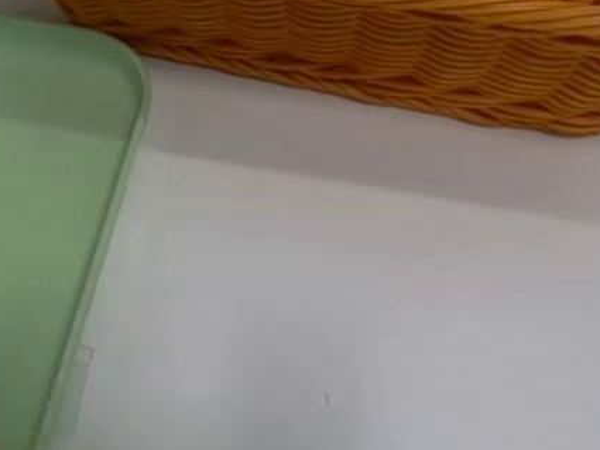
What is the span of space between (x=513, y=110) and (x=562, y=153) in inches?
1.13

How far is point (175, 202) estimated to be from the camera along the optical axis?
0.328 metres

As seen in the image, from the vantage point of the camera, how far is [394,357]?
0.993 ft

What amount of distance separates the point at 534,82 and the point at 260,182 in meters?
0.103

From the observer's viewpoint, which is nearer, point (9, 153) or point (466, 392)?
point (466, 392)

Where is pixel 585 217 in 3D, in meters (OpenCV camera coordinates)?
(0.104, -0.002, 0.345)

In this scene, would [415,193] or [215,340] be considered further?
[415,193]

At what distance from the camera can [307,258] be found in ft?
1.051

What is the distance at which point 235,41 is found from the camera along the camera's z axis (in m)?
0.344

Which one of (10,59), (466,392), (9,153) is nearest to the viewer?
(466,392)

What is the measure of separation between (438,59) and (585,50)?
0.049 meters

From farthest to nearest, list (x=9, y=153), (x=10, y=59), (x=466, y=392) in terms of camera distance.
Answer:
(x=10, y=59)
(x=9, y=153)
(x=466, y=392)

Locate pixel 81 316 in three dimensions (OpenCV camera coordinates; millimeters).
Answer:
(-71, 30, 291)

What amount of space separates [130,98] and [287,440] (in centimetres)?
14.6

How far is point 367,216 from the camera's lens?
1.096ft

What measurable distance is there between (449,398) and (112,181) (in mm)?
139

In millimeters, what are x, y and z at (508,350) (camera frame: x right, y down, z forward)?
(69, 42, 309)

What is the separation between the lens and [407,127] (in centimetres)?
36.0

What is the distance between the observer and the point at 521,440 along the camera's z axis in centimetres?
29.1

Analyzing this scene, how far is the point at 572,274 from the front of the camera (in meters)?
0.330

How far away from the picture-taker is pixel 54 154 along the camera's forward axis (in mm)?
331

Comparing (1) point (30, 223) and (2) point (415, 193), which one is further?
(2) point (415, 193)

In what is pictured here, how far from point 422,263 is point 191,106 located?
0.355 feet
